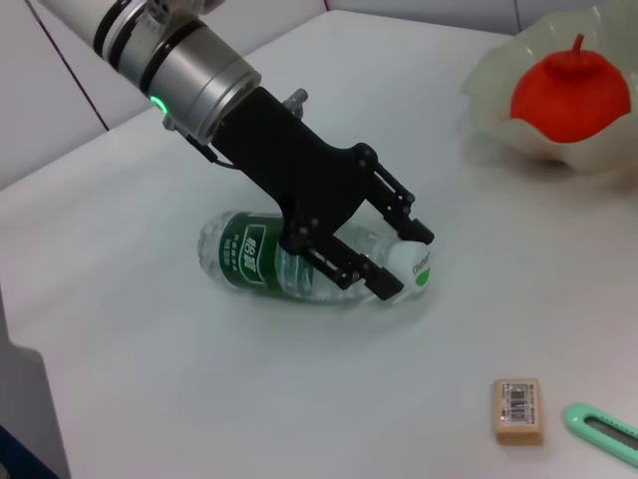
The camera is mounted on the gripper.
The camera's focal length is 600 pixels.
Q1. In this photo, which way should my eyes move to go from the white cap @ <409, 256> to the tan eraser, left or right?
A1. right

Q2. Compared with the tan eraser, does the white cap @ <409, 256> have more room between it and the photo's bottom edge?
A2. yes

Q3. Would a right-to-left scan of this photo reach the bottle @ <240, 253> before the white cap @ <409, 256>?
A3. no

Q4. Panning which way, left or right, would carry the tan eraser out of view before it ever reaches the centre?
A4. left

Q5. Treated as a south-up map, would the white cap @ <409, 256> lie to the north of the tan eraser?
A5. no

